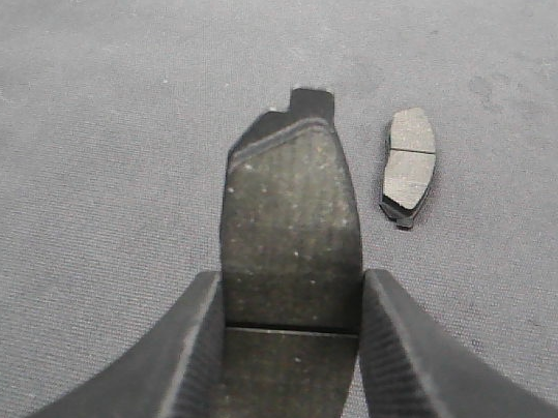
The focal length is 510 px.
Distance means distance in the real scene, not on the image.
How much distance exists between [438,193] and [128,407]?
33.2 centimetres

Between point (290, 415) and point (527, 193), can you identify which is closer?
point (290, 415)

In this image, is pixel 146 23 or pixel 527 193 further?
pixel 146 23

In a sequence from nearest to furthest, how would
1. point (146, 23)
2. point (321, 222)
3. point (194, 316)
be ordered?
point (194, 316)
point (321, 222)
point (146, 23)

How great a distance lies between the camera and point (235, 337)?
0.133 m

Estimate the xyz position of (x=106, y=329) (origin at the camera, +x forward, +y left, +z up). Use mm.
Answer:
(323, 106, -74)

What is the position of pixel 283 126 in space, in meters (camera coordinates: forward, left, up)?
(0.129, -0.001, 0.021)

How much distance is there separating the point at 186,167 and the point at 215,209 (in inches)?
1.90

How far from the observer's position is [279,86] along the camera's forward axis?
444mm

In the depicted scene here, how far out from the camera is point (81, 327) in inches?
12.77

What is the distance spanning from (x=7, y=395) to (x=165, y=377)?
0.916 ft

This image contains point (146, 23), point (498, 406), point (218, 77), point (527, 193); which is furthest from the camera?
point (146, 23)

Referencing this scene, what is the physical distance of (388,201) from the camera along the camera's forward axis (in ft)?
1.166

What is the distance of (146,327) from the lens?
0.322 m

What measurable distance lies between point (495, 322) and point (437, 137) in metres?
0.154

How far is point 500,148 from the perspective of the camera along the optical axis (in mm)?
390

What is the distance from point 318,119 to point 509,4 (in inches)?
18.54

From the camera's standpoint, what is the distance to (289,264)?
129 mm

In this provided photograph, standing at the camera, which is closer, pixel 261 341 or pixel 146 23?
pixel 261 341

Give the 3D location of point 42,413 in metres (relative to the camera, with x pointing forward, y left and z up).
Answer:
(0.066, 0.029, -0.025)

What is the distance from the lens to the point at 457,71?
0.444 meters

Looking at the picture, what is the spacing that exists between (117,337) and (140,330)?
0.045 ft

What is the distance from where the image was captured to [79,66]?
472mm
